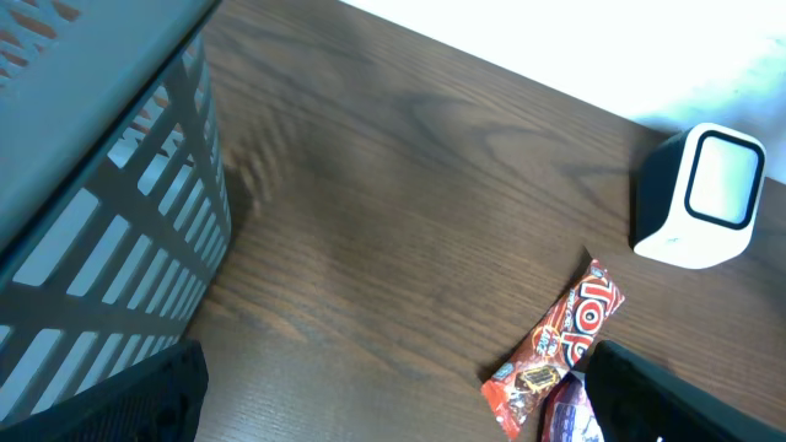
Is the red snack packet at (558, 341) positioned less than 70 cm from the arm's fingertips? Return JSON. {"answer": true}
